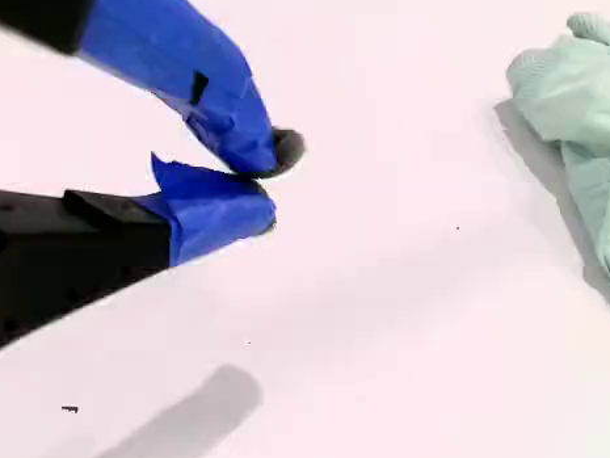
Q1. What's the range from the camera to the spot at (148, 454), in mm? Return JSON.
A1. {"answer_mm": 140}

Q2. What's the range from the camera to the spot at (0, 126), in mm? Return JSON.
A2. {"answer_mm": 354}

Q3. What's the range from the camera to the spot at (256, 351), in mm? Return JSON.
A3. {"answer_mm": 163}

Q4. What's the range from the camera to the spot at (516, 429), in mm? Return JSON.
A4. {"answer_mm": 129}

